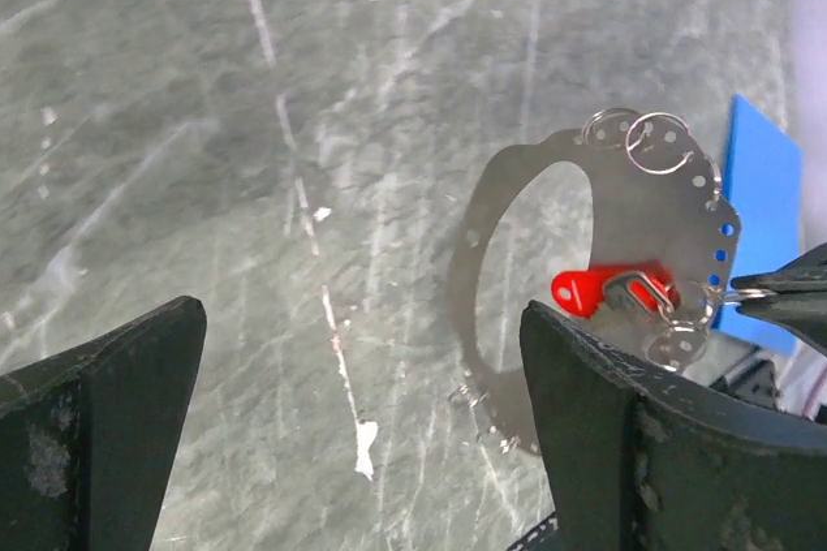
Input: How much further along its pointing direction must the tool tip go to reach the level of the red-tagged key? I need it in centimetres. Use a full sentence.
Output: Counting only the direction the gripper points, the red-tagged key is ahead of the jaw tips by 5.4 cm.
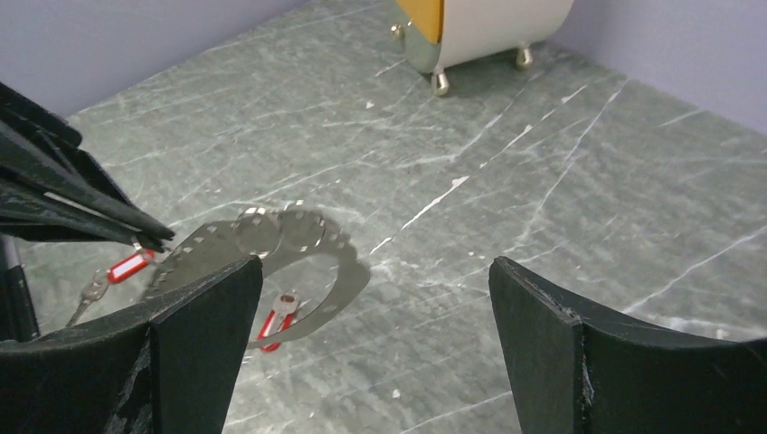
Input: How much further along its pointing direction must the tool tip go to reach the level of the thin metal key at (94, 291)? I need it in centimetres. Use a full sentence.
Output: Counting only the direction the gripper points, the thin metal key at (94, 291) is ahead of the jaw tips by 11.3 cm.
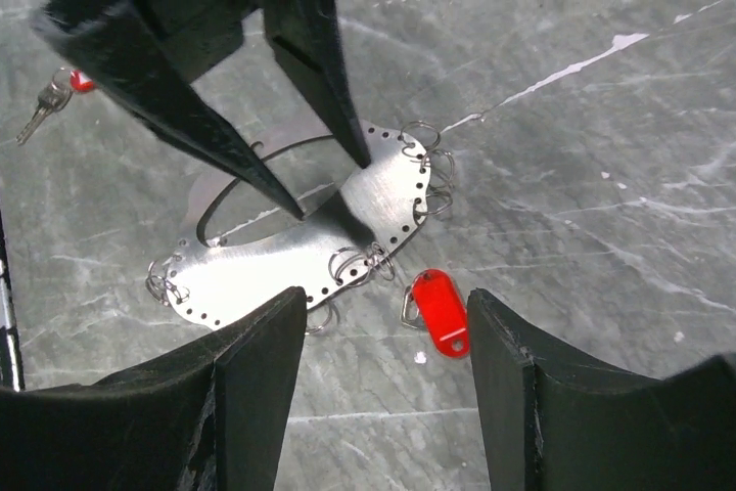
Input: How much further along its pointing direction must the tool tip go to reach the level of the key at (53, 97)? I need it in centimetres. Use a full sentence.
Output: Counting only the direction the gripper points, the key at (53, 97) is ahead of the jaw tips by 20.6 cm.
